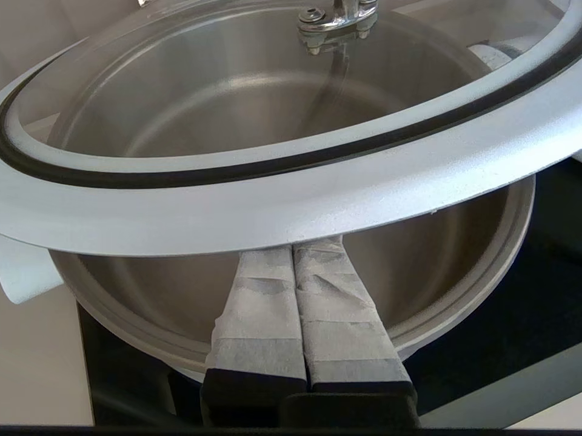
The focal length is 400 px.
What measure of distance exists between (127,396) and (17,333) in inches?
4.67

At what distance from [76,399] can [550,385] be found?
360 millimetres

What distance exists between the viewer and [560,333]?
335 mm

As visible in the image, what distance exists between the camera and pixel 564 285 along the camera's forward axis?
35.5cm

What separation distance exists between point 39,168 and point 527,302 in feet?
1.20

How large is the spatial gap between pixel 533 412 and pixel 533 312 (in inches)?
3.06

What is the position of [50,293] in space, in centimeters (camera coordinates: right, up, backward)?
(-21.6, -6.8, -33.5)

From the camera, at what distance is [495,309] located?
0.34m

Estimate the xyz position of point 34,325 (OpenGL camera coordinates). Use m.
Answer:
(-0.221, -0.093, -0.320)

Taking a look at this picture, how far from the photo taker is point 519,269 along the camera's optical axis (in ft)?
1.18

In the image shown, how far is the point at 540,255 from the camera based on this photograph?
36.8 centimetres

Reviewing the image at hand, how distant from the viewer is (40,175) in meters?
0.12

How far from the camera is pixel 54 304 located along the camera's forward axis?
329 mm

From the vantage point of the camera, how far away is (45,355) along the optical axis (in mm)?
307

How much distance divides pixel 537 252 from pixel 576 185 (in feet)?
0.29

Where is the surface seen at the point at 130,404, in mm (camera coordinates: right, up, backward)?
(-122, -142, -287)

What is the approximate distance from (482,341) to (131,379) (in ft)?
0.91

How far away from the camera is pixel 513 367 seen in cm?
31.8
